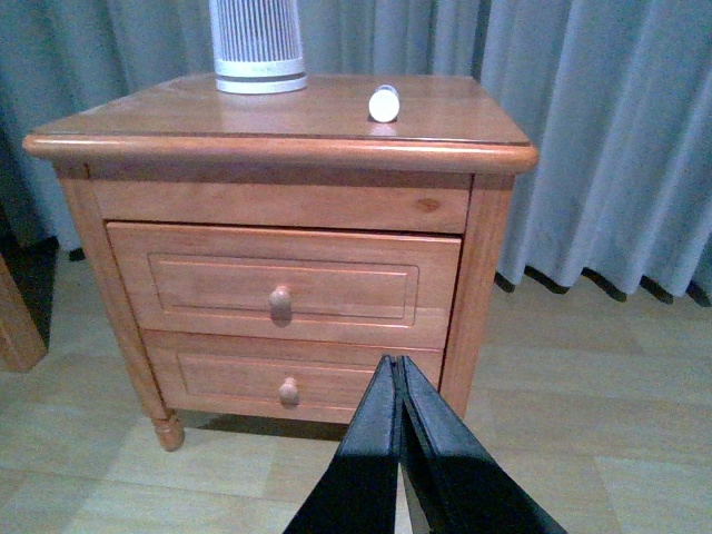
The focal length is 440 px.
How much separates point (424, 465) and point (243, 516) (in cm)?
65.2

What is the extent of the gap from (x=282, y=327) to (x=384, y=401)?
459 millimetres

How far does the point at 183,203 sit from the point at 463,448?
43.8 cm

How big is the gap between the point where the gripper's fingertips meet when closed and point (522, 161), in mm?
341

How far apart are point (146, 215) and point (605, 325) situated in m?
0.951

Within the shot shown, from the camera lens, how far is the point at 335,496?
0.199 feet

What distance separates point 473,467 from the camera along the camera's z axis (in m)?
0.066

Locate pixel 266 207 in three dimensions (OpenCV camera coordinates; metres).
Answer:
(-0.090, -0.065, 0.445)

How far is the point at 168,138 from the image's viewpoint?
0.408 meters

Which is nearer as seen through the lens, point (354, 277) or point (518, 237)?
point (354, 277)

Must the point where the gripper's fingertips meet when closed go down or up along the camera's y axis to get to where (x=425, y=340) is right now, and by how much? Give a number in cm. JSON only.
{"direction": "down", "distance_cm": 5.8}

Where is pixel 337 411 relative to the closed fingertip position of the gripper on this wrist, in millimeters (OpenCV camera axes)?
(-33, 167, 504)

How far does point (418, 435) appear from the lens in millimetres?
74

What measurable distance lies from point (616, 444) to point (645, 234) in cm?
48.3

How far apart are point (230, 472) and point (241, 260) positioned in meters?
0.381

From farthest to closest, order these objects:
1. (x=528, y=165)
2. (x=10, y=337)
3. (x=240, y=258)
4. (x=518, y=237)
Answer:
(x=518, y=237) > (x=10, y=337) > (x=240, y=258) > (x=528, y=165)

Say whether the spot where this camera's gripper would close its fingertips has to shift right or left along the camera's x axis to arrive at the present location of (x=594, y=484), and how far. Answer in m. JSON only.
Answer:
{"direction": "right", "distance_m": 0.351}

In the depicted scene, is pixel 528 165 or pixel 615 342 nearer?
pixel 528 165

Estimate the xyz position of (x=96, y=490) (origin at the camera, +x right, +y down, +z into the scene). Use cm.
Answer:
(-38.6, 32.3, 65.1)

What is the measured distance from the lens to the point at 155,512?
2.045 feet

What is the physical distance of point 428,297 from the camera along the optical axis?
0.486 metres

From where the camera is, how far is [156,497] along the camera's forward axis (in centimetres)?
64.1

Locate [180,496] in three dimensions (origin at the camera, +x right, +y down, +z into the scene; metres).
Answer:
(-0.257, 0.328, 0.642)

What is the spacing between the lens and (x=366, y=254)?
46.2cm

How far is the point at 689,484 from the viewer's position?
66.4cm

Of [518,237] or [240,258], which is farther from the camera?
[518,237]

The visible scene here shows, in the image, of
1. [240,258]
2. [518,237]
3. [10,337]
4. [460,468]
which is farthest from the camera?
[518,237]
